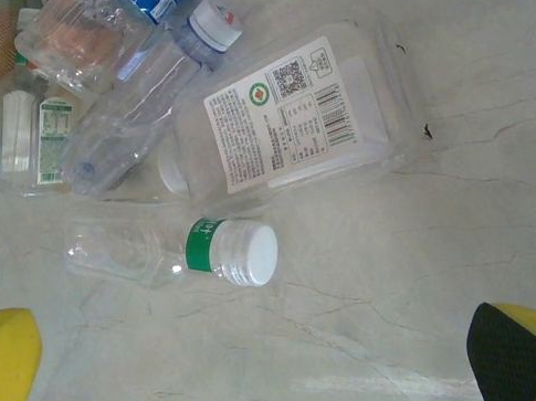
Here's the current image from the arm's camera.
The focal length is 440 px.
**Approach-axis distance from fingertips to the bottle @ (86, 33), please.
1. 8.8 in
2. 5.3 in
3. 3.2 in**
1

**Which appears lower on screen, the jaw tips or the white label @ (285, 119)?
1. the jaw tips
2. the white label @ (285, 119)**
1

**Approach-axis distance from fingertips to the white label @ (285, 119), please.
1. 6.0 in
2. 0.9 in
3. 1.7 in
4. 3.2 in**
1

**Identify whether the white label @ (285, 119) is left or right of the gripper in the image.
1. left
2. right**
2

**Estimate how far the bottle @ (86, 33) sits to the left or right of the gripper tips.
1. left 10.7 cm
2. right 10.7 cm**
1

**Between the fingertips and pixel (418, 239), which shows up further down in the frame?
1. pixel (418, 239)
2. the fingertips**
2

